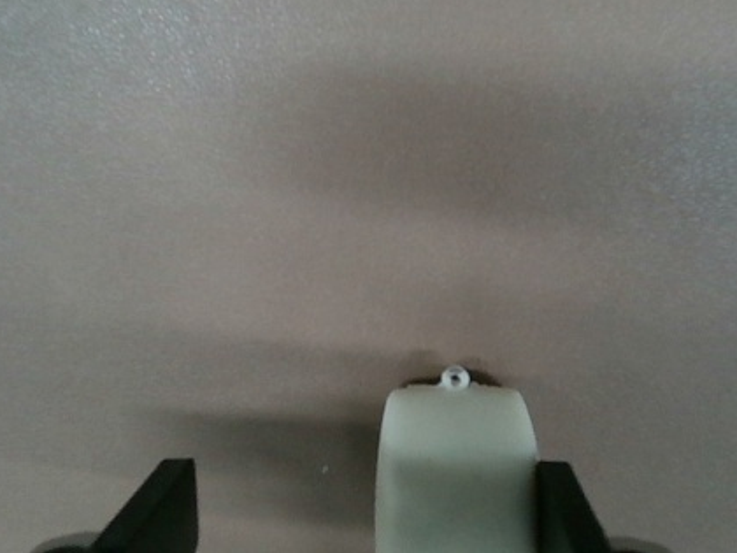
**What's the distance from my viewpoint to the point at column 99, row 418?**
Roughly 17.0 cm from the viewpoint.

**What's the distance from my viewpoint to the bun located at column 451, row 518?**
Roughly 13.5 cm from the viewpoint.

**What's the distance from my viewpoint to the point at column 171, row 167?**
Roughly 15.4 cm from the viewpoint.

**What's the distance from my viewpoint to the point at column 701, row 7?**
Roughly 14.2 cm from the viewpoint.

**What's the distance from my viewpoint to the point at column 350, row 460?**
Roughly 17.2 cm from the viewpoint.

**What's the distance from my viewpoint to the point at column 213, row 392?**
Roughly 16.8 cm from the viewpoint.

